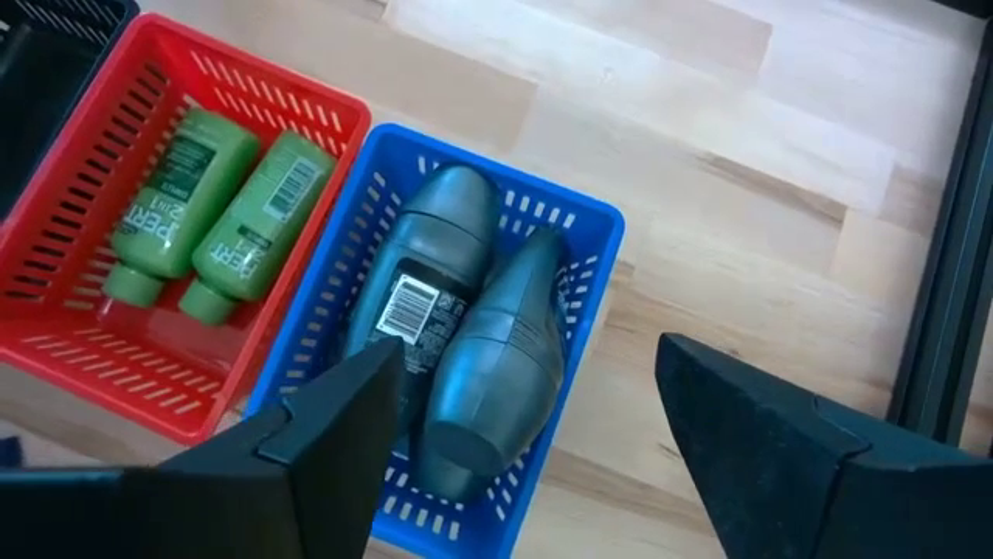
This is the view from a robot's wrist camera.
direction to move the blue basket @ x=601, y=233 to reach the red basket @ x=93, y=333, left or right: left
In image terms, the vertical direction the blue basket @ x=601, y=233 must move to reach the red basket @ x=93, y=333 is down.
